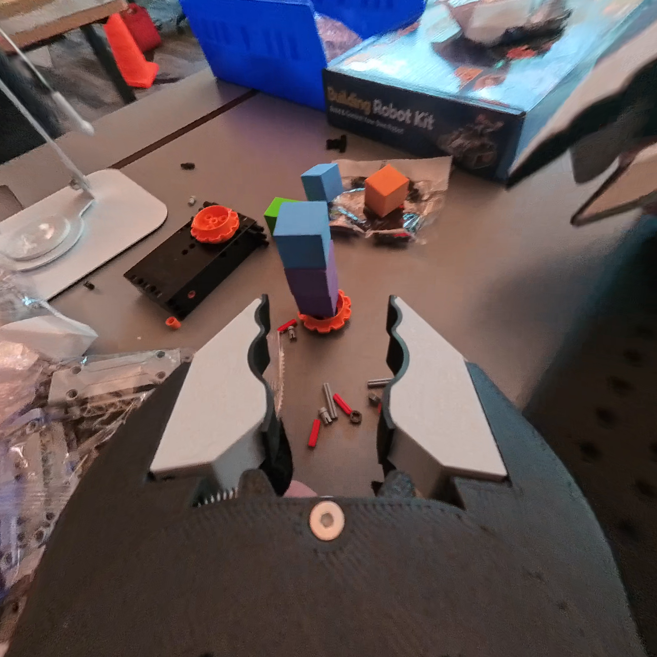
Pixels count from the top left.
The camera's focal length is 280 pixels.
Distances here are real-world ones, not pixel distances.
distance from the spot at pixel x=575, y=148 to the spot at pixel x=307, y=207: 5.6 in
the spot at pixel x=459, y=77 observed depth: 10.3 in
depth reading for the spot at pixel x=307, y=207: 5.7 in
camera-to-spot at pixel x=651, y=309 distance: 6.6 in
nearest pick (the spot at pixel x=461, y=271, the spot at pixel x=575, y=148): The spot at pixel x=575, y=148
